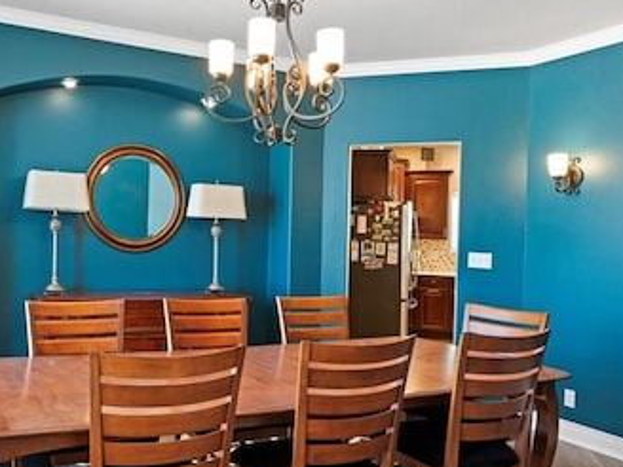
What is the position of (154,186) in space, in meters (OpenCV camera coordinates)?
(-1.18, -0.35, 4.99)

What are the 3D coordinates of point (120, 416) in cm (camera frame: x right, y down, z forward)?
(-55, 53, 190)

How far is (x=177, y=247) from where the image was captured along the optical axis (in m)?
5.12

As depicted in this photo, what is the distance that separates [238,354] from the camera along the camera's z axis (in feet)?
6.66

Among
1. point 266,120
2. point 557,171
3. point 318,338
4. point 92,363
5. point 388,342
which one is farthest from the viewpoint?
point 557,171

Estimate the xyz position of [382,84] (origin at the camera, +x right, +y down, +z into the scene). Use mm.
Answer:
(534, -1161, 5420)

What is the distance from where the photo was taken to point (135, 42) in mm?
4620

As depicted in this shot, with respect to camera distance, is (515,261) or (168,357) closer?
(168,357)

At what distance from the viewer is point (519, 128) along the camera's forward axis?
5187 millimetres

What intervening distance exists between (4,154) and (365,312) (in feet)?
10.7

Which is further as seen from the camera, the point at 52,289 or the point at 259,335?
the point at 259,335

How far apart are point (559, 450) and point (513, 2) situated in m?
2.76

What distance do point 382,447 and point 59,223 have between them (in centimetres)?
295

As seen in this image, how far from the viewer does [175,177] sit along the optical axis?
5073 millimetres

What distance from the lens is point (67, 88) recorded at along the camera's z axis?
181 inches

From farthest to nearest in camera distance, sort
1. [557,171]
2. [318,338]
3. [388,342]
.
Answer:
[557,171], [318,338], [388,342]

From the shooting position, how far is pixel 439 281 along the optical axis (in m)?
8.02

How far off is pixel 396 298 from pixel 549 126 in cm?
202

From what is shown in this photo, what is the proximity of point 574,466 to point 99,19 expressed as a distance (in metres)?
4.02

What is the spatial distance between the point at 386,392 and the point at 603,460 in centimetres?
267

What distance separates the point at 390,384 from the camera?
7.82 ft

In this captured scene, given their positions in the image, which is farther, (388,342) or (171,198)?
(171,198)

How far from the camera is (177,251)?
5.12 m
